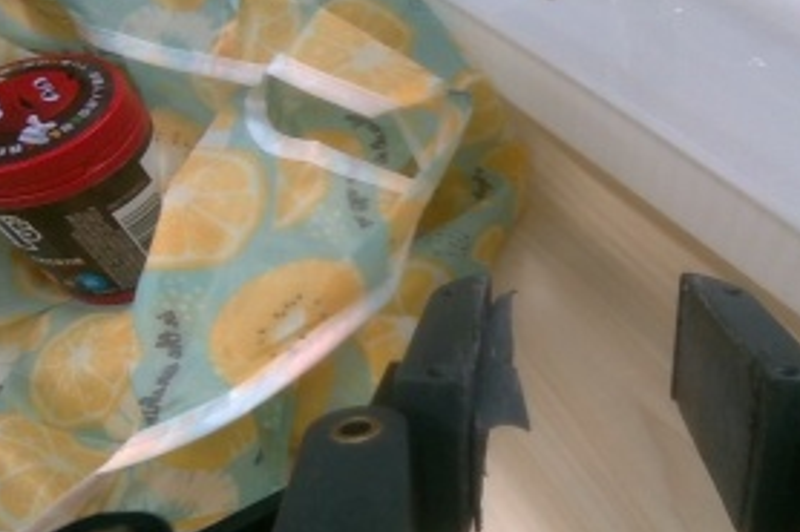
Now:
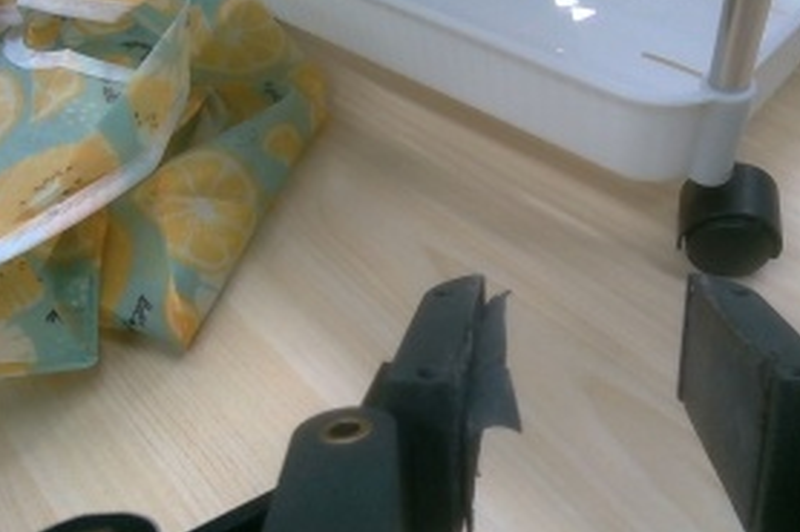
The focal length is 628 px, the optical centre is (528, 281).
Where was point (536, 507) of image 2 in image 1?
out of view
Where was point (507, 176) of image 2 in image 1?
hidden
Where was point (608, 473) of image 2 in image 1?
out of view
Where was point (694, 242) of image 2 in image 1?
out of view
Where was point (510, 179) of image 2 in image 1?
hidden
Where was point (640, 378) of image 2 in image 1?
out of view
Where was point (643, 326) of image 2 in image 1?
out of view
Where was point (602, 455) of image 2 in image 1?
out of view
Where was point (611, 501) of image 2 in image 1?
out of view
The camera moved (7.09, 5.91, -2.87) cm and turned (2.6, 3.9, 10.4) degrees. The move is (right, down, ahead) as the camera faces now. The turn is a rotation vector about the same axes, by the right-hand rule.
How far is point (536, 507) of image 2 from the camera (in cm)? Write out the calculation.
Same point in image 1: out of view, so can't triangulate
Depth ≈ 18.4 cm
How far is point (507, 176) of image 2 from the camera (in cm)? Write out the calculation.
Same point in image 1: hidden, so can't triangulate
Depth ≈ 27.2 cm
